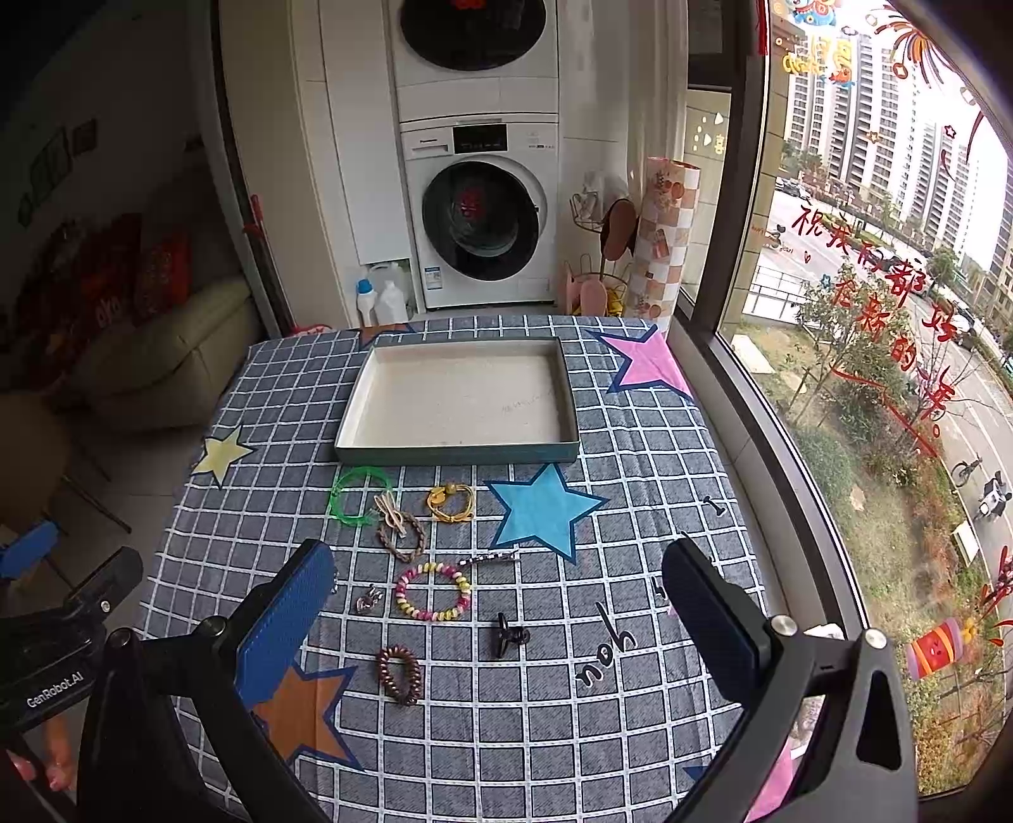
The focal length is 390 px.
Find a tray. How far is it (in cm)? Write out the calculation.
Position in the image: (441, 401)
Edge pixels: (347, 404), (572, 400)
Span in pixels = √((572 − 347)² + (404 − 400)²) = 225 px
Real span ≈ 30.4 cm
Depth = focal length × real span ÷ span in pixels = 390 × 30.4 ÷ 225 = 52.7 cm
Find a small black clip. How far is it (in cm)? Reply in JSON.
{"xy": [518, 635], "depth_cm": 31.7}
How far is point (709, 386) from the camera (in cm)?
123.8
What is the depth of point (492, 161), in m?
1.201
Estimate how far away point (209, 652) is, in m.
0.056
